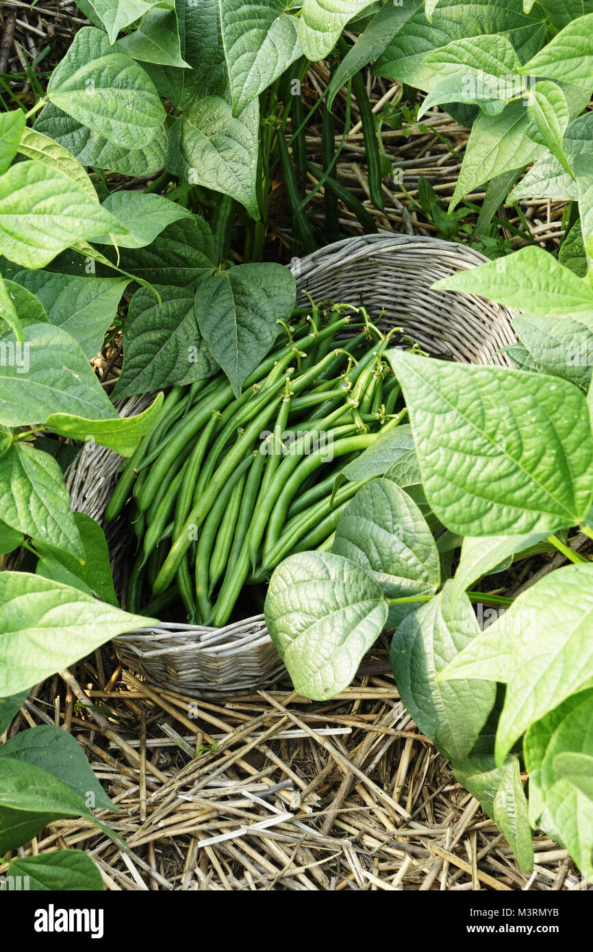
From the lens, the green bean at pixel (212, 495) is about 0.696 m away.
Measured from the camera, the pile of green beans is 0.706 m away.
From the lens, point (392, 767) is about 0.663 m away.
The z-distance from the camera to point (472, 712) is 0.531 m.
The picture puts the wicker basket at a depth of 0.778 m.
The picture puts point (369, 608) at a depth of 0.540 m.
